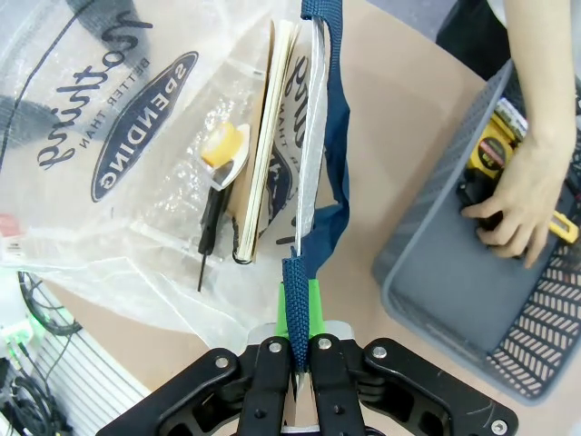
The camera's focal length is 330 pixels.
Measured from the camera, the surface at column 559, row 222 is 12 inches away.
Weighing the surface at column 520, row 361 against the surface at column 315, row 300 for camera distance, the nearer is the surface at column 315, row 300.
From the camera's viewpoint, the closer of the surface at column 574, row 188 and the surface at column 487, row 54 is the surface at column 574, row 188.
Taking depth into account, the surface at column 520, row 361 and the surface at column 315, row 300 are 13 inches apart.
The estimated depth of the surface at column 454, row 227 from the camera is 14 inches.
